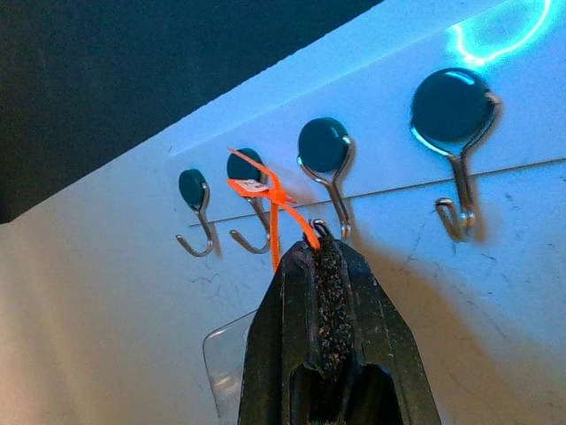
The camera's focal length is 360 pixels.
**Relative to the camera, is point [455, 206] farther off than point [421, 386]?
a) Yes
b) No**
a)

**How much further away from here is point [519, 375] than point [256, 376]?
a) 4 cm
b) 2 cm**
a)

**Estimate how far from the lens point [538, 192] is.
a) 19 cm
b) 9 cm
c) 42 cm
d) 4 cm**
b)

**Estimate the camera's range to point [371, 143].
a) 11 cm
b) 5 cm
c) 1 cm
d) 3 cm**
a)

**Work out how far point [362, 208] is from the camera's viewpoint.
a) 24 cm
b) 12 cm**
b)

